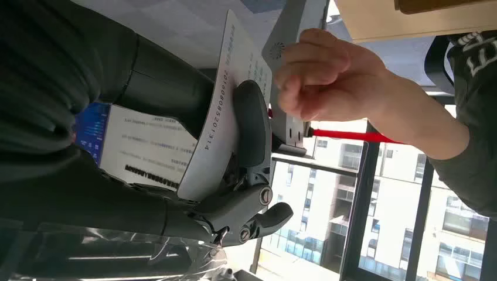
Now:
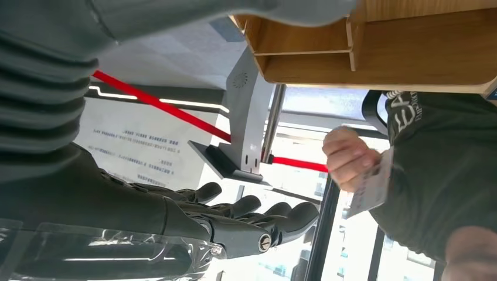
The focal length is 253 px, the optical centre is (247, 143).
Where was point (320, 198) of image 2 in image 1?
[357, 170]
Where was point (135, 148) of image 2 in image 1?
[166, 134]
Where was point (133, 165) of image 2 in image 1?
[166, 151]
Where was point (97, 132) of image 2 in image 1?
[128, 121]
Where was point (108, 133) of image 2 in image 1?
[138, 121]
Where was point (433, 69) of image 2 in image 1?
out of view
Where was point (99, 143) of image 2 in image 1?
[131, 131]
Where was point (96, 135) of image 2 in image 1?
[128, 124]
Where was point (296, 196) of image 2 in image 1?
[332, 170]
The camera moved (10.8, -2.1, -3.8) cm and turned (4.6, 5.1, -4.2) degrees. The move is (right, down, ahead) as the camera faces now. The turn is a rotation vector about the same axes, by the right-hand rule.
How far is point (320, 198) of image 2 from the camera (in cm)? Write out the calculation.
Same point in image 1: (357, 170)
Lens distortion: small
Without the rotation = (357, 170) rotated by (-4.6, -5.1, 4.2) degrees = (329, 197)
Parallax in x = 329 - 320 = 9 px, too small to triangulate
Depth by eye: about 370.9 cm
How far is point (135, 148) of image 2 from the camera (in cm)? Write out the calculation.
Same point in image 1: (166, 134)
Lens distortion: small
Without the rotation = (166, 134) rotated by (-4.6, -5.1, 4.2) degrees = (141, 147)
Parallax in x = 141 - 135 = 6 px, too small to triangulate
Depth by eye: about 393.4 cm
